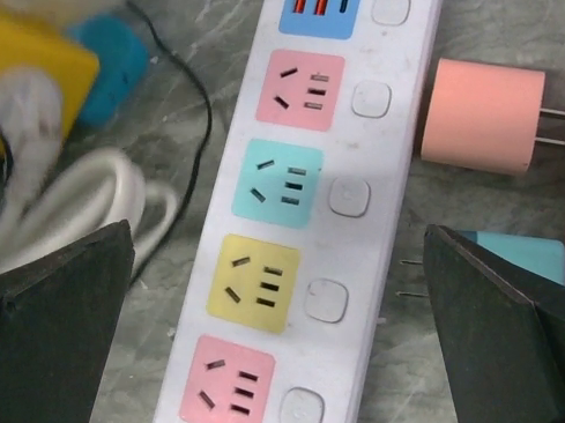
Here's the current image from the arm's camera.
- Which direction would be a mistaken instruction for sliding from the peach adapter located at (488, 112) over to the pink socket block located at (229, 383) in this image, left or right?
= right
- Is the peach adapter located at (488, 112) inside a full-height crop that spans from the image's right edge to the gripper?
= yes
